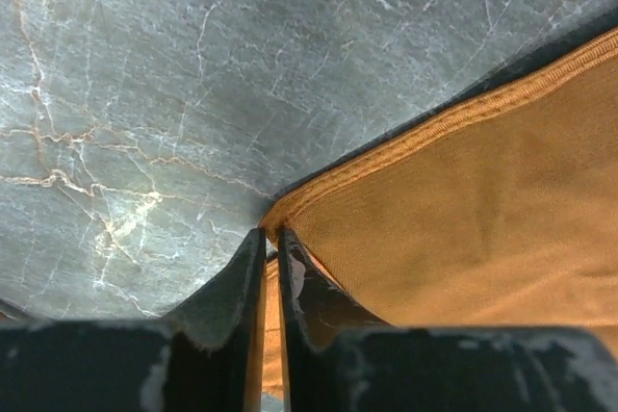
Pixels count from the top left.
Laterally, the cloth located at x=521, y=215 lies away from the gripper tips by 8.8cm to the right.
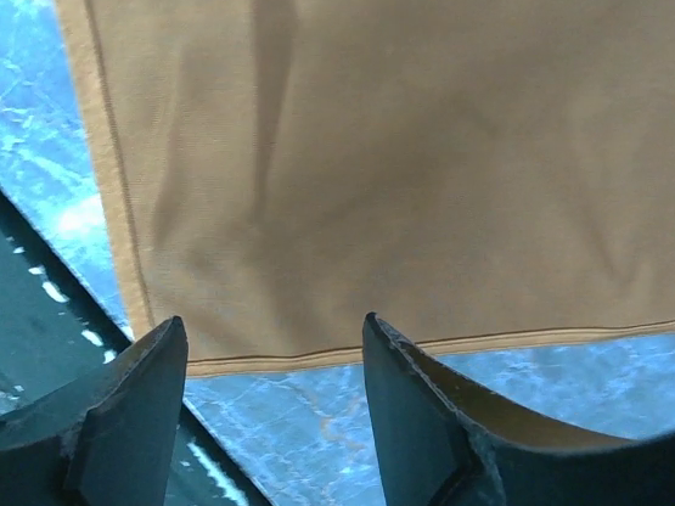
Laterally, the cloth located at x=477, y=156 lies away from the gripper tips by 6.1cm to the right.
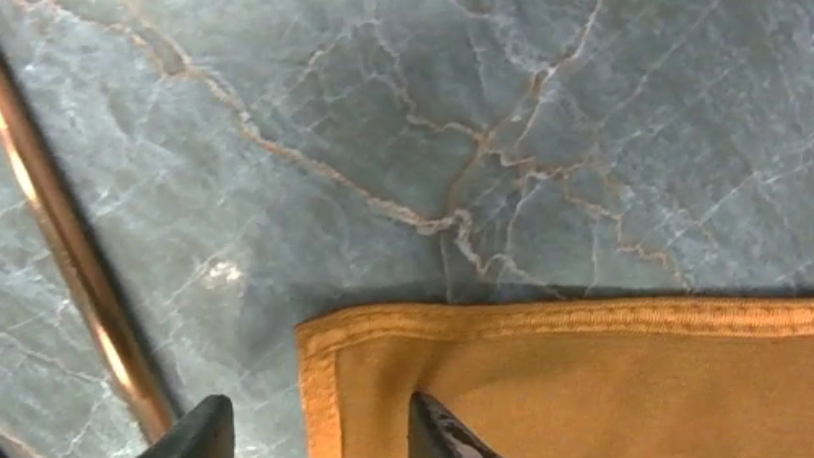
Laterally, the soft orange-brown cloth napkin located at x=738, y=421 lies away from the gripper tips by 8.9cm to the right.
